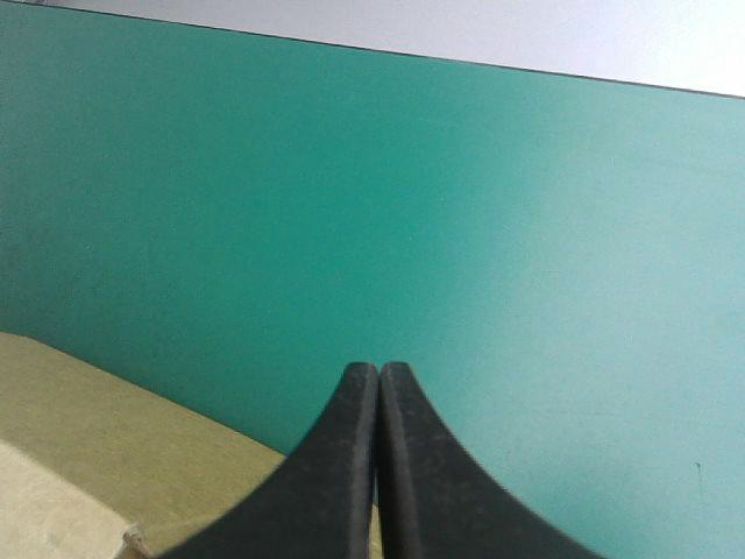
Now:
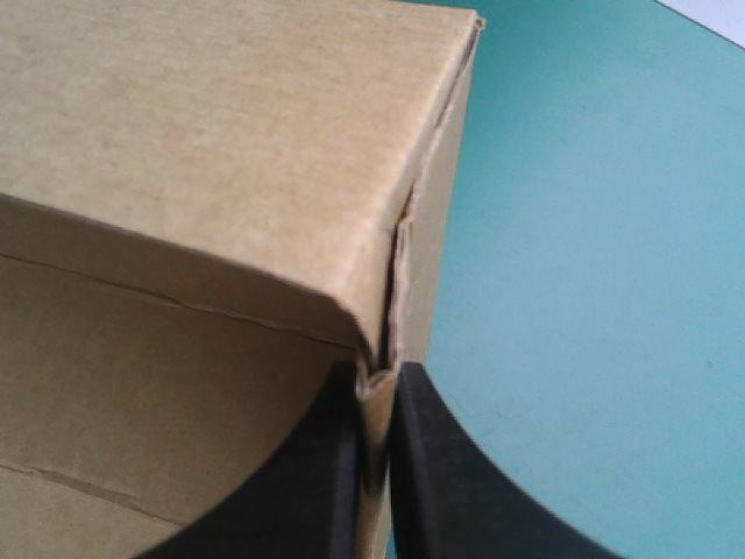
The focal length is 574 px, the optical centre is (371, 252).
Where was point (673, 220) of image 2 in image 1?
[599, 286]
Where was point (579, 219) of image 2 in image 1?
[504, 320]
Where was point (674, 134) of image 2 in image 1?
[578, 190]
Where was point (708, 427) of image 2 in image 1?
[695, 511]
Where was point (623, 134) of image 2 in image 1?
[526, 211]
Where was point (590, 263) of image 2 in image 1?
[527, 364]
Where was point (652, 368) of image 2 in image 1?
[618, 461]
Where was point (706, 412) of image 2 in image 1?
[689, 494]
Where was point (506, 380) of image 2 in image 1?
hidden
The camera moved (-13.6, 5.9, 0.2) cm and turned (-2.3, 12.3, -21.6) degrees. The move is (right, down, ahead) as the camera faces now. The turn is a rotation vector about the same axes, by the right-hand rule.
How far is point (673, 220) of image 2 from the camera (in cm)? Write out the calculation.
Same point in image 1: (599, 286)
Lens distortion: small
Corrected for the turn = (599, 286) rotated by (2.3, -12.3, 21.6) degrees = (446, 317)
Disparity in x = 446 − 673 = -227 px
Pixels from centre = 446 − 371 = 75 px
Depth = (focal length × move right − pixels from centre × move ahead) / disparity = (574 × (-13.6) − 75 × 0.2) / (-227) = (-7806.4 − 15) / (-227) = -7821.4 / (-227) = 34.5 cm
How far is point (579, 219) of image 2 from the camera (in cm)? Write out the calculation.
Same point in image 1: (504, 320)
Lens distortion: small
Corrected for the turn = (504, 320) rotated by (2.3, -12.3, 21.6) degrees = (352, 316)
Disparity in x = 352 − 579 = -227 px
Pixels from centre = 352 − 371 = -19 px
Depth = (focal length × move right − pixels from centre × move ahead) / disparity = (574 × (-13.6) − (-19) × 0.2) / (-227) = (-7806.4 − (-3.8)) / (-227) = -7802.6 / (-227) = 34.4 cm
